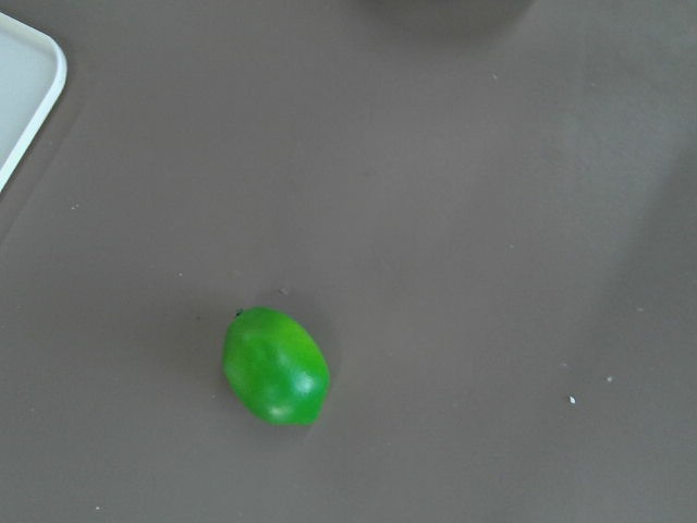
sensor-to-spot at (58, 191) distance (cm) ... 37.0
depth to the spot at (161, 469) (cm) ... 31.9
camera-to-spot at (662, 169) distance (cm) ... 29.3
